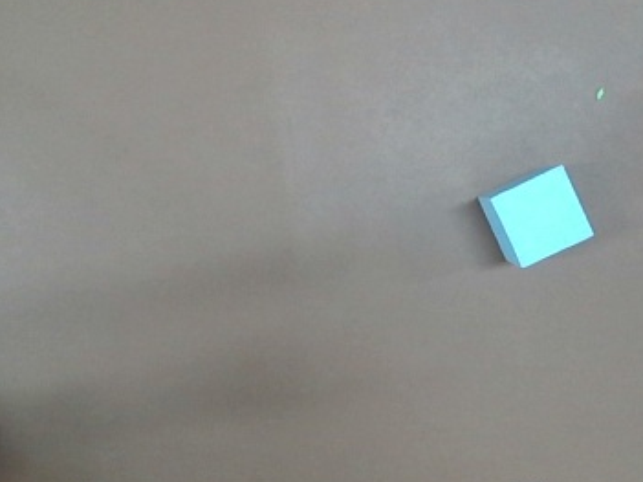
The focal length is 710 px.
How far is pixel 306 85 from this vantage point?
1.894 ft

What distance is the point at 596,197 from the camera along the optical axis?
0.570 meters

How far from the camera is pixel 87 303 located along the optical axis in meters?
0.604

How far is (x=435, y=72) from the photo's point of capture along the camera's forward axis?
57.0cm

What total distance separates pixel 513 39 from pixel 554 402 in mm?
301

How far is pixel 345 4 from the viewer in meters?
0.570

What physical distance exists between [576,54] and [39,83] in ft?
1.438

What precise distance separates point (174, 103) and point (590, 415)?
0.432 meters

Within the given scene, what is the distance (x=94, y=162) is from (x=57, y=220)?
0.058 m

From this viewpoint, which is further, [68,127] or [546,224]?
[68,127]

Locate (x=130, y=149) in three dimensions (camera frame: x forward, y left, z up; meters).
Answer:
(0.591, 0.157, 0.075)

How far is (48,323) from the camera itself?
0.607 metres

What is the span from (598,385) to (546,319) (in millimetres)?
71

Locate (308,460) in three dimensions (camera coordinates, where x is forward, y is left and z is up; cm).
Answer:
(60.3, 1.1, -18.7)

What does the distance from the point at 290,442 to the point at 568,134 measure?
0.345 metres

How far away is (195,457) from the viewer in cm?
60.8

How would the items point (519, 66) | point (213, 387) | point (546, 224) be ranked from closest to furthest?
point (546, 224) → point (519, 66) → point (213, 387)

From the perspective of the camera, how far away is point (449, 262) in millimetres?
582

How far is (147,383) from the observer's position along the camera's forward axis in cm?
60.6

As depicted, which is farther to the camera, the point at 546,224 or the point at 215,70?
the point at 215,70

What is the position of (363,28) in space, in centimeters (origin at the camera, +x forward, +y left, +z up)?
(57.1, -3.4, 17.1)

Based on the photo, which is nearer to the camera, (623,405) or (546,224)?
(546,224)

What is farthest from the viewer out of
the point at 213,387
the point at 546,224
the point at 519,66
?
the point at 213,387
